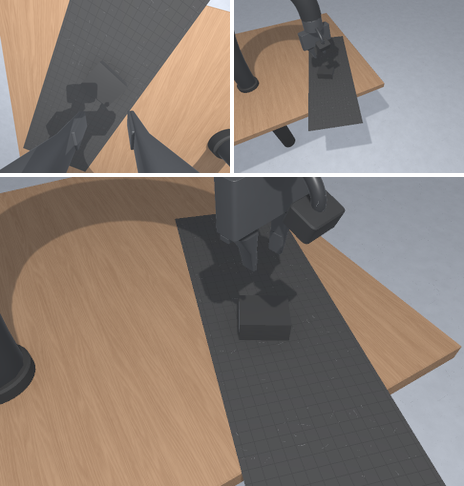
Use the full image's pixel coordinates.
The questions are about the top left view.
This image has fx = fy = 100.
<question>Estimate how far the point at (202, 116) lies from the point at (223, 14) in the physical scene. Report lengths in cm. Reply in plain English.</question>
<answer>Between the point at (223, 14) and the point at (202, 116), the distance is 21.4 cm.</answer>
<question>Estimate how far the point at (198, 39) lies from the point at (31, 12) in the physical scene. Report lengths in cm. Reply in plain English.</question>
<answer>Between the point at (31, 12) and the point at (198, 39), the distance is 31.7 cm.</answer>
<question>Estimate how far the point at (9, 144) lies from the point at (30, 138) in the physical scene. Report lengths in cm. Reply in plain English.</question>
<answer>Between the point at (30, 138) and the point at (9, 144), the distance is 155.7 cm.</answer>
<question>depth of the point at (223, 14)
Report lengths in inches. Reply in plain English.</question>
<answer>The point at (223, 14) sits 6.8 in from the camera.</answer>
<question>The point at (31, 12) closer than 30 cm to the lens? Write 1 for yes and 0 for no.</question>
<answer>1</answer>
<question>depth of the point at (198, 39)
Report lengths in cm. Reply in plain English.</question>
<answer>Looking through the camera, the point at (198, 39) is about 18.7 cm away.</answer>
